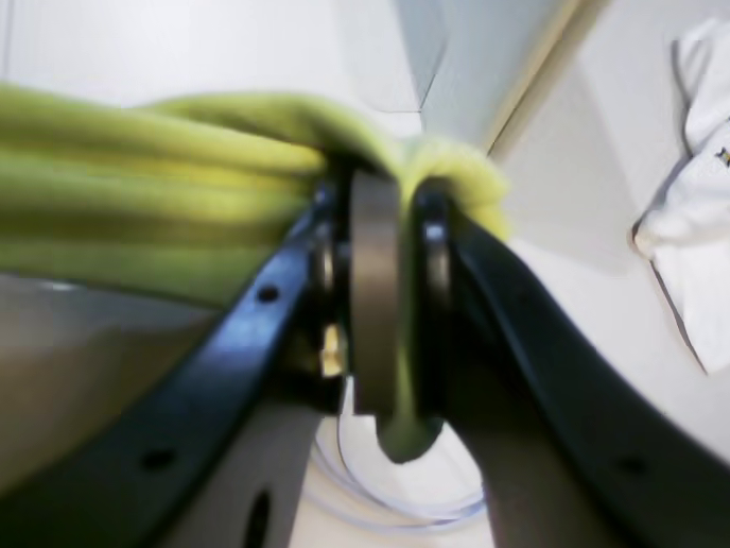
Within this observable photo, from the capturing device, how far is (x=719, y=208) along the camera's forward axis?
50.0 cm

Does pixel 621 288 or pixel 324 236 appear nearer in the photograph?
pixel 324 236

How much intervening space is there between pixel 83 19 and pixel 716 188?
564 mm

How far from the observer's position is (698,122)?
54.7 centimetres

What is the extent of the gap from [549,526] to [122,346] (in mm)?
373

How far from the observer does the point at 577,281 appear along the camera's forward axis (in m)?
0.469

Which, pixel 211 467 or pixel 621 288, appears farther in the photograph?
pixel 621 288

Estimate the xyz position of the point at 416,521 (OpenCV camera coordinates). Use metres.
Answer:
(0.034, 0.159, 0.378)

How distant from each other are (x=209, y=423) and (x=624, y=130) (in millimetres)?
568

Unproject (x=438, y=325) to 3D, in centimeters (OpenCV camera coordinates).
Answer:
(1.2, 0.8, 9.6)

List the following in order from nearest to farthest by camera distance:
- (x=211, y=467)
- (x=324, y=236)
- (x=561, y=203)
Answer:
(x=211, y=467)
(x=324, y=236)
(x=561, y=203)

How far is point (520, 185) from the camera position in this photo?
49.7 centimetres

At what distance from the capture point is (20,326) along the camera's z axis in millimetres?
386

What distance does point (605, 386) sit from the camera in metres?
0.067

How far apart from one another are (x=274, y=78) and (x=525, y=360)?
461 millimetres

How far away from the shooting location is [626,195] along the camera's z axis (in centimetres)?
51.1

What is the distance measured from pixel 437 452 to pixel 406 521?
0.048 m

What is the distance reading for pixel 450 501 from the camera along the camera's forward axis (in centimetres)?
38.7

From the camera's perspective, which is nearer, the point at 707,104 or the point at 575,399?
the point at 575,399

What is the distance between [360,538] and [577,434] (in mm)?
344

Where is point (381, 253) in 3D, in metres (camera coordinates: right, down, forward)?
(0.003, -0.003, 0.095)

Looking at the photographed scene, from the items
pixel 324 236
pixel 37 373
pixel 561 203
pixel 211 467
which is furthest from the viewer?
pixel 561 203

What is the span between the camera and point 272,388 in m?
0.072
